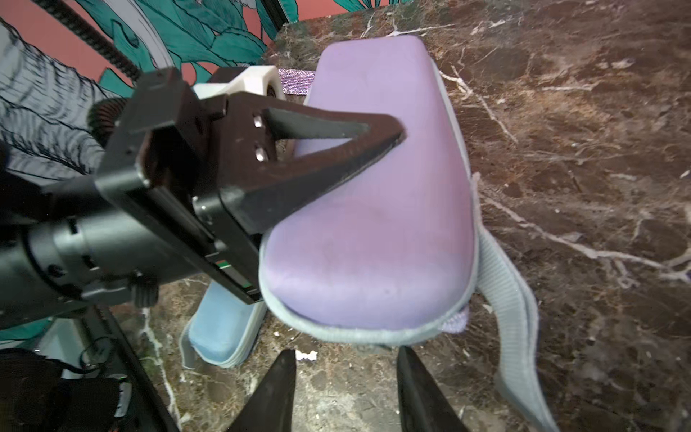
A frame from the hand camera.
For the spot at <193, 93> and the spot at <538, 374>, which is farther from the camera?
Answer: the spot at <538, 374>
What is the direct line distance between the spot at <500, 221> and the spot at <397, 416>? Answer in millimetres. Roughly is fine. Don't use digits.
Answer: one hundred eighty-nine millimetres
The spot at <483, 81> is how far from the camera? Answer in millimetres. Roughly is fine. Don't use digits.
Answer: three hundred fourteen millimetres
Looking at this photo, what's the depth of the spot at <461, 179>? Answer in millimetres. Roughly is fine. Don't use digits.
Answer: ninety-five millimetres
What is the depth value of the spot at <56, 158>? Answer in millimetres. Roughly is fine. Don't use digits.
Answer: four hundred fourteen millimetres
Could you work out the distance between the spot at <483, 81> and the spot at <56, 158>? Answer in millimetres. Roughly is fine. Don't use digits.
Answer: six hundred eighty-four millimetres
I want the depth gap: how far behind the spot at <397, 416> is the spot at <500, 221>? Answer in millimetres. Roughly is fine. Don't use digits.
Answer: thirty-four millimetres
